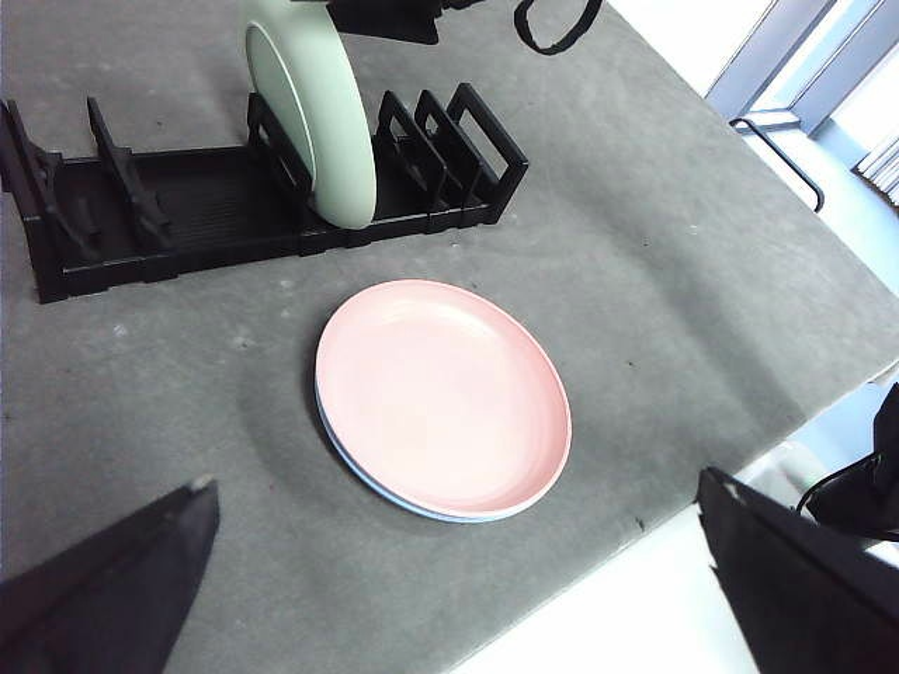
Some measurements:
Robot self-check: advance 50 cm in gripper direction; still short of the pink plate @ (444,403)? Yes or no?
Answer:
no
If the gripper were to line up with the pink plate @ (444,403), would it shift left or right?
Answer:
left
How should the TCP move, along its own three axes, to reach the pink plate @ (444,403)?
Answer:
1.3 cm left, 15.0 cm down, 33.9 cm forward
